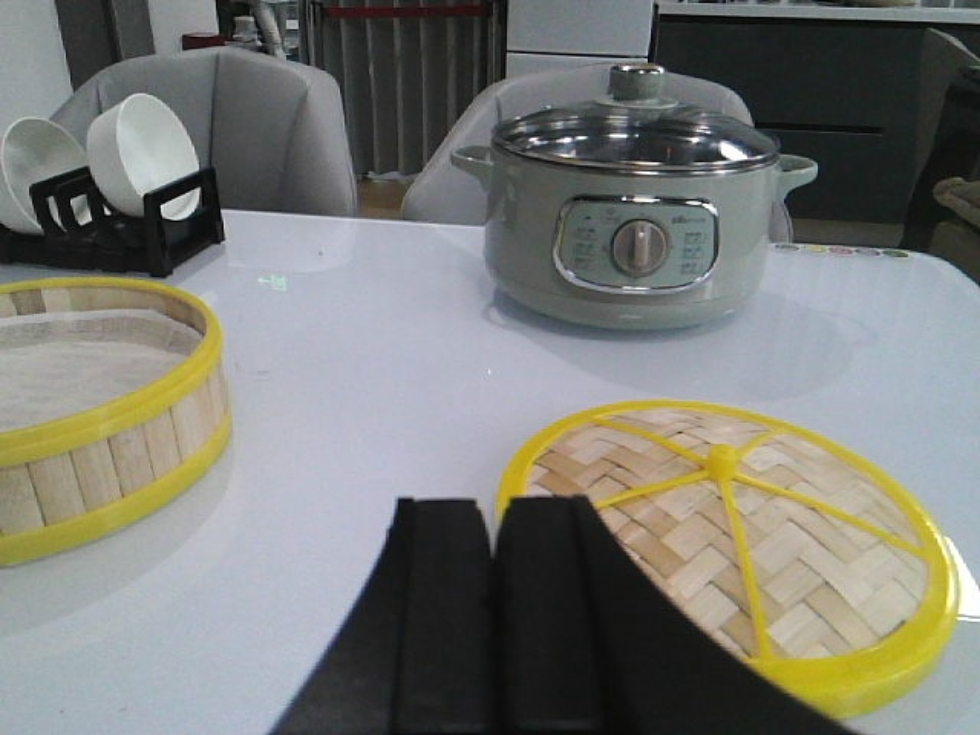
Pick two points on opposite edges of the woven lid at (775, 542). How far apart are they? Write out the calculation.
Physical size ≈ 21.4 cm
Endpoints: (575, 416), (941, 648)
Size in the image = √((941 − 575)² + (648 − 416)²) = 433 px
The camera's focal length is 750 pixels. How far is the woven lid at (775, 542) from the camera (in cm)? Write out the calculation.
Depth = focal length × physical size ÷ size in the image = 750 × 21.4 ÷ 433 = 37.1 cm
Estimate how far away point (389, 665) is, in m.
0.077
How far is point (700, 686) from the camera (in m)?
0.069
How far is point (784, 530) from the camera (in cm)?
34.8
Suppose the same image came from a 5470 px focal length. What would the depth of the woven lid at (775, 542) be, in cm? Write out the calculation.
Depth = focal length × physical size ÷ size in the image = 5470 × 21.4 ÷ 433 = 270.3 cm
